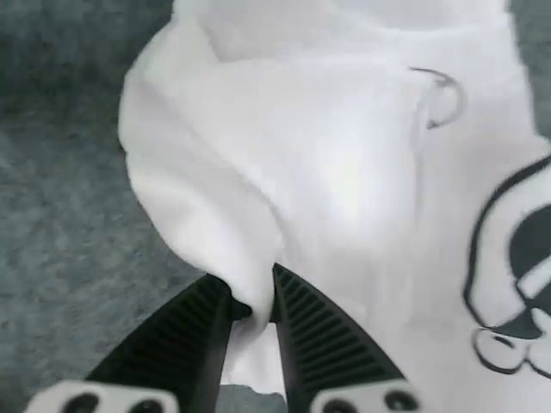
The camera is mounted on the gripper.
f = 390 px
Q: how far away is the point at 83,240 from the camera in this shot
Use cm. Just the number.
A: 16.0
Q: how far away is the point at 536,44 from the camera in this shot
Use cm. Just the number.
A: 14.1
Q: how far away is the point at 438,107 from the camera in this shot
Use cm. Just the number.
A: 13.9
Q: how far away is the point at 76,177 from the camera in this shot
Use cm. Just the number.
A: 15.1
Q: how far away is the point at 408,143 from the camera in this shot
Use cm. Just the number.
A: 14.2
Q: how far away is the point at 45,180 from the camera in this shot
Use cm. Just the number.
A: 15.0
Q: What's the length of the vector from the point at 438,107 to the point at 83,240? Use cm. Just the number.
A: 14.7
